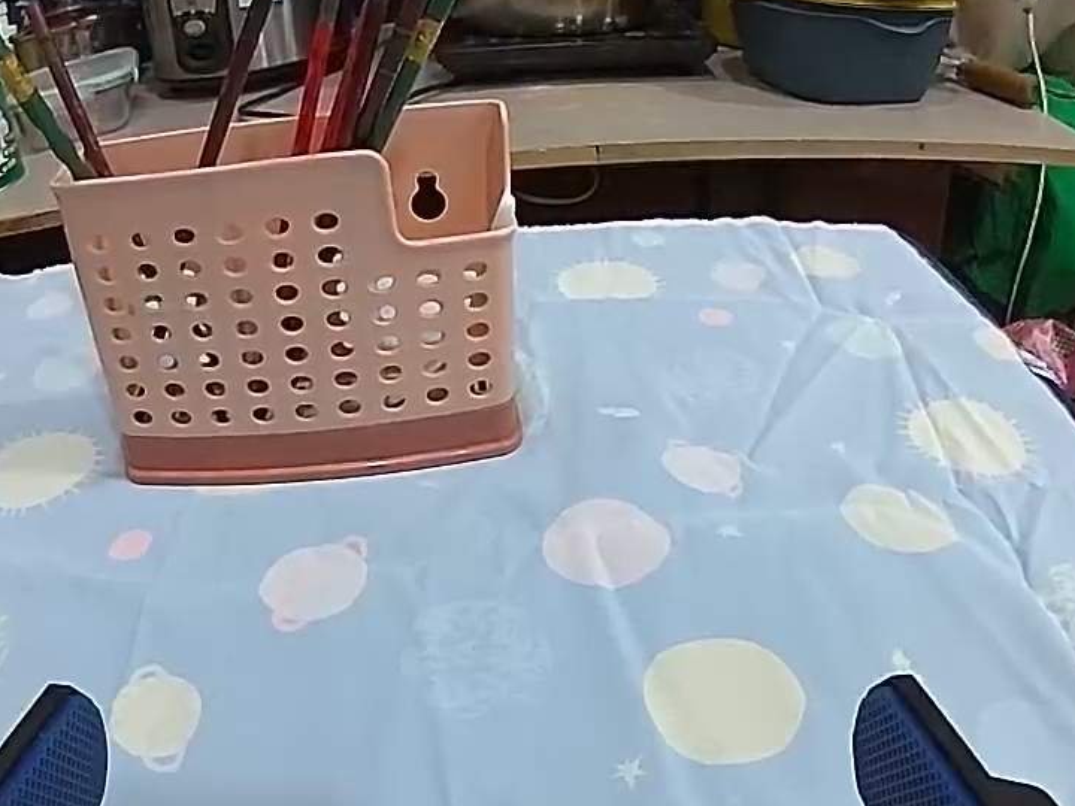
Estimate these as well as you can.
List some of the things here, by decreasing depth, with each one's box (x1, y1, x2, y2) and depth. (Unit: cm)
- clear plastic container: [43, 48, 139, 134]; 85.5 cm
- pink plastic basket: [55, 100, 521, 484]; 36.1 cm

